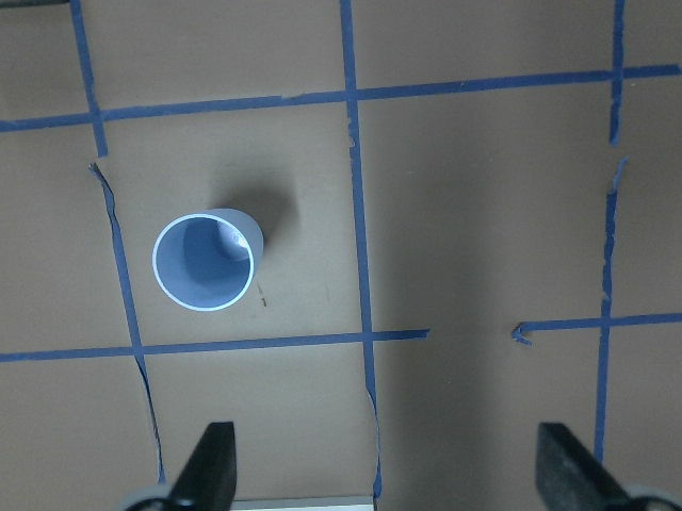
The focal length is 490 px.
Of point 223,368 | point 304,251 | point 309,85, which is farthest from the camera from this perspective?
point 223,368

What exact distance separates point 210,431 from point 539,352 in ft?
1.462

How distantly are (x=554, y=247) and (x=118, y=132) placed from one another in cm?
43.4

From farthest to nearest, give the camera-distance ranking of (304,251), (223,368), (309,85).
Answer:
1. (223,368)
2. (304,251)
3. (309,85)

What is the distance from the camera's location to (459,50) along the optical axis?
0.444 metres

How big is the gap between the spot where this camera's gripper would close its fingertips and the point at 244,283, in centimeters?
28.1

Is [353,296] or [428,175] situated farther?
[353,296]

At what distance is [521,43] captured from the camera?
0.442 metres

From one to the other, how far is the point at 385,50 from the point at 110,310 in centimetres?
37.4

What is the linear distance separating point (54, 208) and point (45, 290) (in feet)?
0.287

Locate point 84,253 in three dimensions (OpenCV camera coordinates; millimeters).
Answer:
(-261, -4, 497)

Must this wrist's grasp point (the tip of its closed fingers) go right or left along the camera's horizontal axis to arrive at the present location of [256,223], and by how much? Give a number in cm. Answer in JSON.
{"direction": "left", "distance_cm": 9.8}

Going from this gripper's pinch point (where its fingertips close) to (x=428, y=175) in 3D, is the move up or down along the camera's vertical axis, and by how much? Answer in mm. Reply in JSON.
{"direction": "up", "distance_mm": 136}

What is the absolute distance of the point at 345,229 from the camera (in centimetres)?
48.5

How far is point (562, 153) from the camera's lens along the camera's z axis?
463 millimetres

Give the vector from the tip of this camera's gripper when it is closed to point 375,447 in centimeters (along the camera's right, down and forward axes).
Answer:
(2.2, 15.1, 38.2)

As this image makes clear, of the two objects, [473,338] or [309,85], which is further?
[473,338]

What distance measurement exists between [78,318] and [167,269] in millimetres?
181

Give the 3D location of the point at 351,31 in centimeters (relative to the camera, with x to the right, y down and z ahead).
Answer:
(0.6, -20.3, 44.3)

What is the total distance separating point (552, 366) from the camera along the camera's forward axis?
0.514 metres

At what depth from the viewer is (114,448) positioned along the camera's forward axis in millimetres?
549

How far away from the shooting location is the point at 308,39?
0.445m

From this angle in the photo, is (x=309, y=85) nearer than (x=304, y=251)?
Yes

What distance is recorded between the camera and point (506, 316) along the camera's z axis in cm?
50.3

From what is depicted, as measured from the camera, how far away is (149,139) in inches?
18.46

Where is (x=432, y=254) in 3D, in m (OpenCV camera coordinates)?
(0.087, -0.003, 0.489)

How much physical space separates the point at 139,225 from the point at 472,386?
38.0 cm
